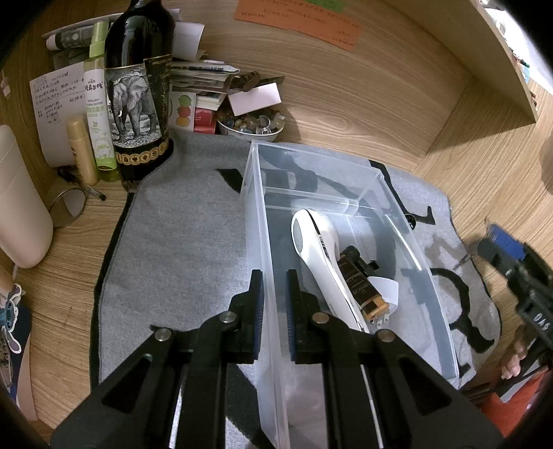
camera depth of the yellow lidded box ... Not found
distance from camera to the dark wine bottle ... 13cm
